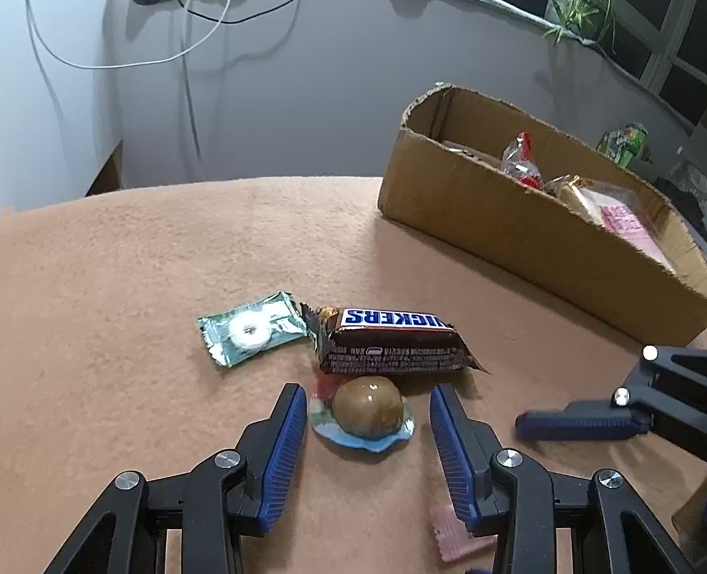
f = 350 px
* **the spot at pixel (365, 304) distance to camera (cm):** 17.1
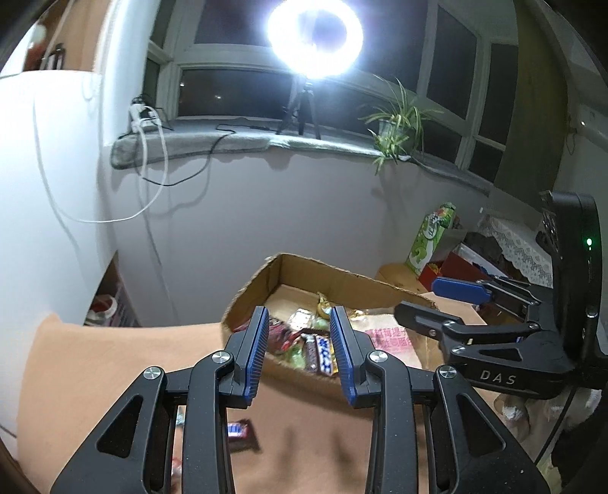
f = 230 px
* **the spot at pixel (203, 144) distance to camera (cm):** 49.2
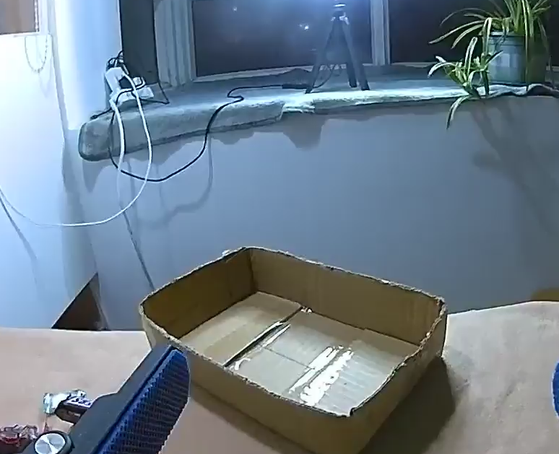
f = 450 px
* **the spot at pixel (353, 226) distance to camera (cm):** 84.0
